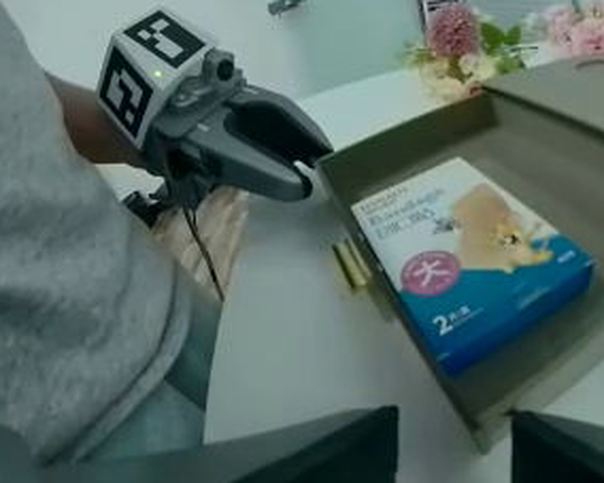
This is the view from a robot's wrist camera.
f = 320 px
Estimate depth: the packet at (468, 262). (in metres) -> 0.127
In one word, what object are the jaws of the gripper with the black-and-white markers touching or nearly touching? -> Box
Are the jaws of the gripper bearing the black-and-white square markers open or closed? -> They are open.
Say the depth of the surface at (577, 62). (in metres) -> 0.209
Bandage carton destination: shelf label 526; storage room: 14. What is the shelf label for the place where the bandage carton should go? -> Shelf label 526
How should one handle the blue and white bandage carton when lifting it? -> Grip its sides gently, without crushing.
